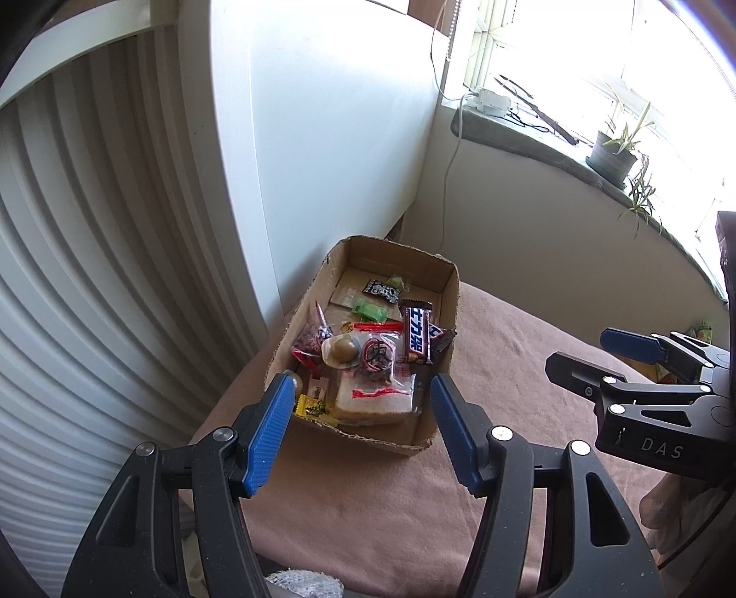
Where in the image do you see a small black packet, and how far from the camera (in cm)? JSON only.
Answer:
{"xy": [382, 290], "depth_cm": 39.1}

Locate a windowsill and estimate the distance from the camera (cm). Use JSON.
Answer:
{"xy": [552, 138], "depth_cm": 61.3}

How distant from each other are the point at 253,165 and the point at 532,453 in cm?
24.5

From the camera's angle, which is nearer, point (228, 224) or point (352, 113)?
point (228, 224)

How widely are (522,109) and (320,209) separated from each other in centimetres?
103.8

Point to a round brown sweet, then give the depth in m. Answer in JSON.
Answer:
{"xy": [343, 352], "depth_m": 0.290}

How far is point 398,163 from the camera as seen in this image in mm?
536

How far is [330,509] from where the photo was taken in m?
0.228

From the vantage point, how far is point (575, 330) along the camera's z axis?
807mm

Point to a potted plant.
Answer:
(614,154)

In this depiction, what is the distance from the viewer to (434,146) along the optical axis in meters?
0.663

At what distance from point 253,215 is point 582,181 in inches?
29.59

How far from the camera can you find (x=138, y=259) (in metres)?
0.246

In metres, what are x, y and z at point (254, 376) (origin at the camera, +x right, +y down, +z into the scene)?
(-0.129, 0.084, 0.312)

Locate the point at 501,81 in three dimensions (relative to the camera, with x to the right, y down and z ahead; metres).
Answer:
(0.532, -0.856, 0.728)

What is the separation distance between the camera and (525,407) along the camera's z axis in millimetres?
313

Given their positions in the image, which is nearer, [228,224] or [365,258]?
[228,224]

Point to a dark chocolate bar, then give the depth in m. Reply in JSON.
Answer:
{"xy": [416, 336], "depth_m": 0.294}

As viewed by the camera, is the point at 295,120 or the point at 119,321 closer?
the point at 295,120

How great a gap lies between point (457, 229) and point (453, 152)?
0.774 ft

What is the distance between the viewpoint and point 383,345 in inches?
11.01

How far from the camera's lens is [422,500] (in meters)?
0.239

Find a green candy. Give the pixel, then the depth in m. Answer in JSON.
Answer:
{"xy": [370, 311], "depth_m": 0.374}
